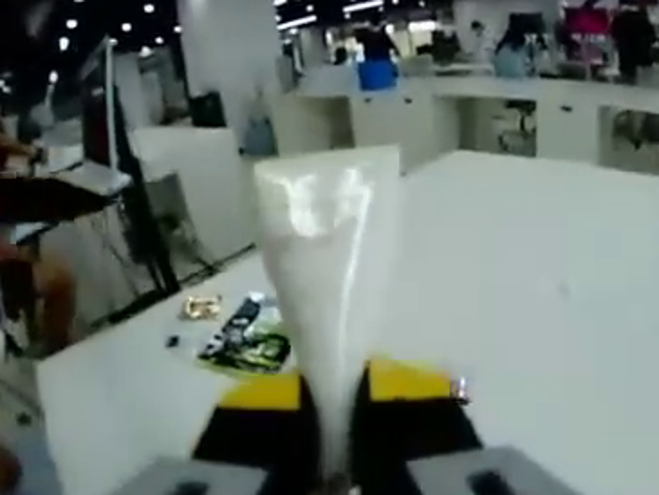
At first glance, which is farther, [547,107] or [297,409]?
[547,107]

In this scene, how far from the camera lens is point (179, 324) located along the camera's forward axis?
515 millimetres

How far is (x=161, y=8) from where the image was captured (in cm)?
436.4

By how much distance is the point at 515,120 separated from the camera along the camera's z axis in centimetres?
360.3

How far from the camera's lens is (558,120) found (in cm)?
183.5

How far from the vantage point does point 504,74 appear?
116.84 inches

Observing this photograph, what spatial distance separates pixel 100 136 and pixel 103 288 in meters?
1.443

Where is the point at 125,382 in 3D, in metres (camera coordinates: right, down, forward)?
(-0.256, 0.178, 0.410)

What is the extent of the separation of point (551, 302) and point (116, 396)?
55.4cm

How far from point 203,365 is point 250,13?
4924mm

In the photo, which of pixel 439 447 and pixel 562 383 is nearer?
pixel 439 447

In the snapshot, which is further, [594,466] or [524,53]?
[524,53]

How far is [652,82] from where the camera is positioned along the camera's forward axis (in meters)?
2.062

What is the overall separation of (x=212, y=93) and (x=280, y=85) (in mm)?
1109

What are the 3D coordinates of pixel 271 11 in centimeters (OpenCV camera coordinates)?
(-79.4, -310.1, 428.2)

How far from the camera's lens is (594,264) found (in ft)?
1.529

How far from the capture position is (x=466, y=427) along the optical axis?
7.2cm
